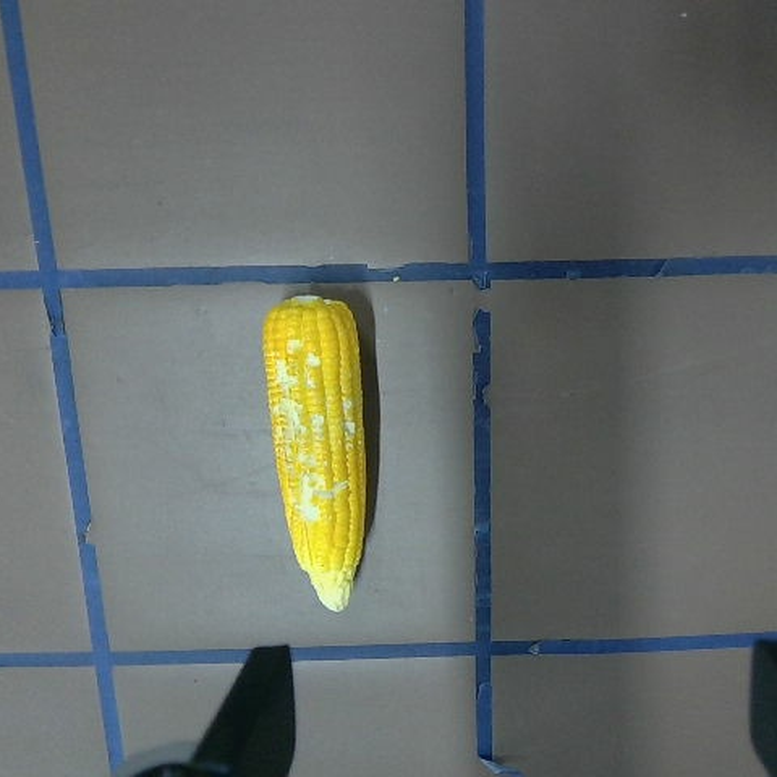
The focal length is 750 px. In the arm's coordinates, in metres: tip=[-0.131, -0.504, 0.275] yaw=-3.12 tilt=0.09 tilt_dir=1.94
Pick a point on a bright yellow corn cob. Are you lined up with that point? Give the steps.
Bright yellow corn cob: pixel (311, 347)
Where the gripper would land: (467, 396)
Error right in the picture ≈ -0.080 m
Error up in the picture ≈ 0.039 m
Picture right, in the arm's axes = (cos(yaw), sin(yaw)) = (cos(-3.12), sin(-3.12)) = (-1.000, -0.022)
Picture up, in the arm's axes = (-sin(yaw), cos(yaw)) = (0.022, -1.000)
Move = error right × picture right + error up × picture up = -0.080 × (-1.000, -0.022) + 0.039 × (0.022, -1.000) = (0.081, -0.037) m
Target = tip + move = (-0.131, -0.504) + (0.081, -0.037) = (-0.050, -0.541) m
Distance to move = √(0.081² + (-0.037)²) = 0.089 m
Lined up (within 0.02 m)? 0.089 ≥ 0.02, so no
